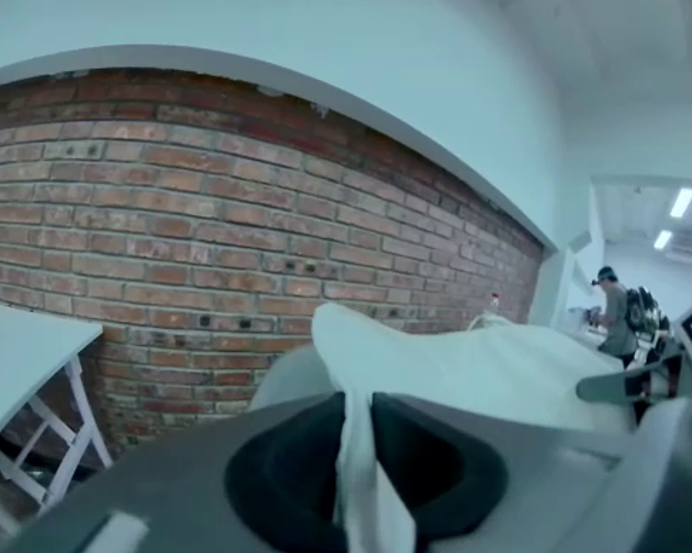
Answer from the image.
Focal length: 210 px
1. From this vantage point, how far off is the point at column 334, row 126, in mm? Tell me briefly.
The point at column 334, row 126 appears at a camera distance of 575 millimeters.
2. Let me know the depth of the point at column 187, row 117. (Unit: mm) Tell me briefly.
Along the camera's viewing axis, the point at column 187, row 117 is 413 millimeters out.
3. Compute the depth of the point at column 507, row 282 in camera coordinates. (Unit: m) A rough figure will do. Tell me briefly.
The depth of the point at column 507, row 282 is 1.14 meters.
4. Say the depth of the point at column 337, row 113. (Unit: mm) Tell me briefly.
The distance from the camera to the point at column 337, row 113 is 571 millimeters.
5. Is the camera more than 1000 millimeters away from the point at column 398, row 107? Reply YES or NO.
NO
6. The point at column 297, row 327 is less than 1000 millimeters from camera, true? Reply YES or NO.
YES
